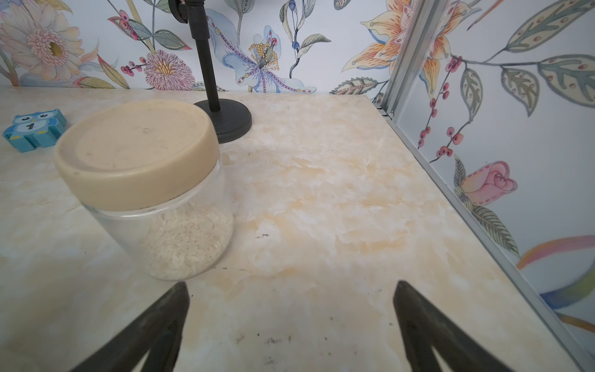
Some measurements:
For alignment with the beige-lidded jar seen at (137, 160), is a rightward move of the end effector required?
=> No
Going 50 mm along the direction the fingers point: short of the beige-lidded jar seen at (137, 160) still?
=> No
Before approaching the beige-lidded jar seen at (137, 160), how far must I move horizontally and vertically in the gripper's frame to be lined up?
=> Left 79 mm, then up 48 mm
